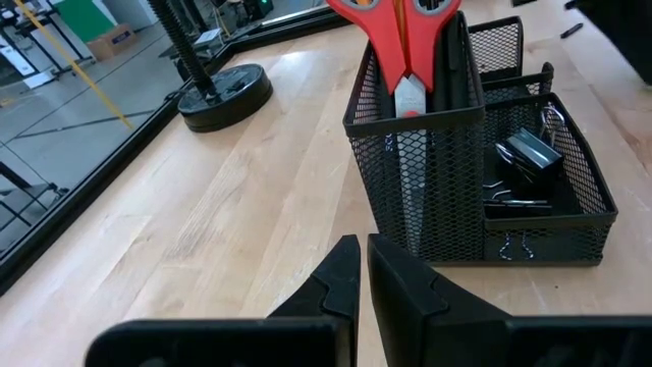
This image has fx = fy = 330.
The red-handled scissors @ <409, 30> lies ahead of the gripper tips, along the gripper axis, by 8.9 centimetres.
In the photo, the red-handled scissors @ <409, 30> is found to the right of the gripper.
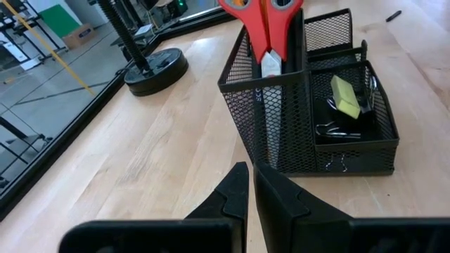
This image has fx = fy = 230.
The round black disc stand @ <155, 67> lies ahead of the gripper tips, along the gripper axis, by 33.8 centimetres.
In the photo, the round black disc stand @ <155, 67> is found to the left of the gripper.
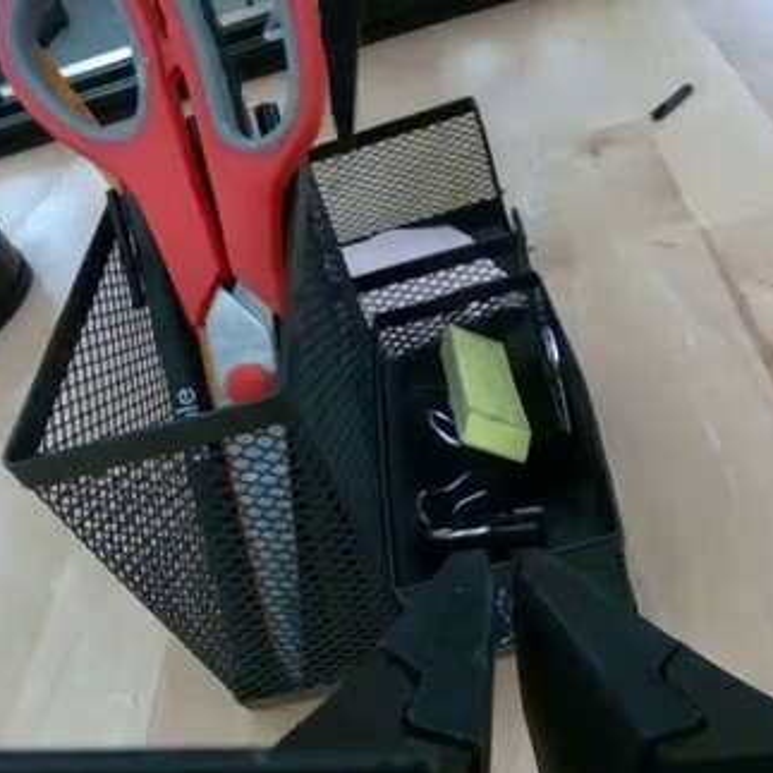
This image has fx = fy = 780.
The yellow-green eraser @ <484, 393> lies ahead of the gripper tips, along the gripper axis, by 10.6 centimetres.
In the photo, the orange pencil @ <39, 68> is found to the left of the gripper.
